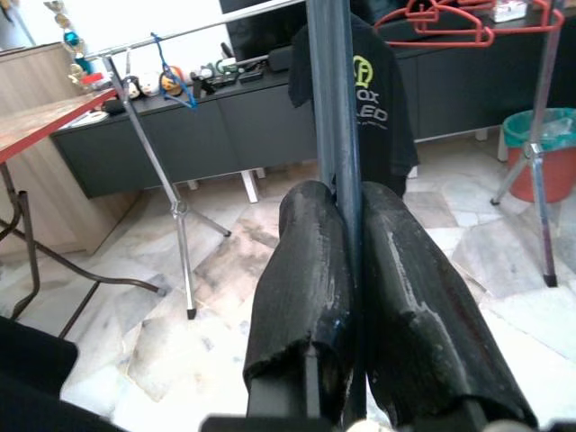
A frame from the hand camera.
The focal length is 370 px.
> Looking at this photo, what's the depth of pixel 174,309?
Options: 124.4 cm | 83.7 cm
124.4 cm
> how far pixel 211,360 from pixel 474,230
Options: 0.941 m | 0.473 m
0.941 m
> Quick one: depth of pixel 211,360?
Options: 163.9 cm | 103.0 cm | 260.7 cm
103.0 cm
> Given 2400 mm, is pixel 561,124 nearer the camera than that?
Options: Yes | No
Yes
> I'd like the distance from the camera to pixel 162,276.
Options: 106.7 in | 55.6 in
55.6 in
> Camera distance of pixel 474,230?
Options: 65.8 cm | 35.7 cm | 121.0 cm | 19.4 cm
121.0 cm
